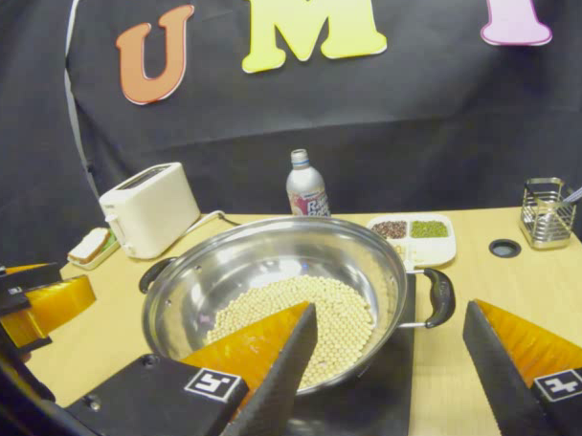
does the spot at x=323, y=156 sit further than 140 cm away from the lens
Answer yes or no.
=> No.
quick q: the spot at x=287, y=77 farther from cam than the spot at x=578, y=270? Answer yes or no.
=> Yes.
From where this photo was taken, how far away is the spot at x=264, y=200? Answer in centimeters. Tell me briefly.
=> Close to 85.9 cm.
